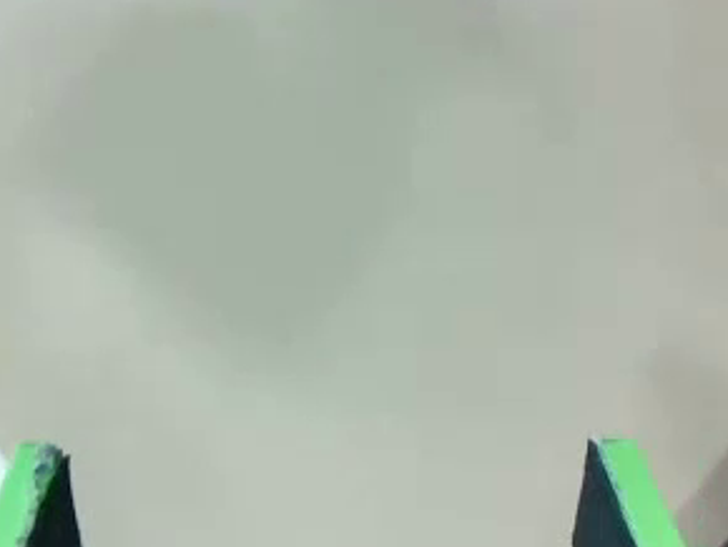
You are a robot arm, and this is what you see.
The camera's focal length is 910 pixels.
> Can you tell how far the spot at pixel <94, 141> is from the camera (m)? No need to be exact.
0.45 meters.
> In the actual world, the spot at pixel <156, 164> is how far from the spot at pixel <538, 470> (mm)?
232 millimeters.
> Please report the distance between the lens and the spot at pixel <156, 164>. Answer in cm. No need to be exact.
44 centimeters.
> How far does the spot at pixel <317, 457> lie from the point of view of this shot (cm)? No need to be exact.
39 centimeters.
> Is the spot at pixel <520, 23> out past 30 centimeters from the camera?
Yes.
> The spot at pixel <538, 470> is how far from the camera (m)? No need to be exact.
0.37 meters.
